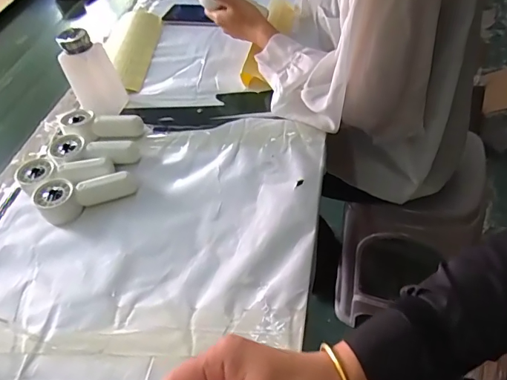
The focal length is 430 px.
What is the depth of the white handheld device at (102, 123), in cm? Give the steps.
Endpoints: (59, 121), (145, 131)
True size ≈ 12.3 cm
Size in pixels = √((145 − 59)² + (131 − 121)²) = 87 px
Distance = focal length × true size ÷ size in pixels = 430 × 12.3 ÷ 87 = 60.8 cm
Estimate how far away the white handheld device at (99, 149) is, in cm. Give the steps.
Endpoints: (48, 146), (140, 152)
True size ≈ 12.1 cm
Size in pixels = √((140 − 48)² + (152 − 146)²) = 92 px
Distance = focal length × true size ÷ size in pixels = 430 × 12.1 ÷ 92 = 56.6 cm
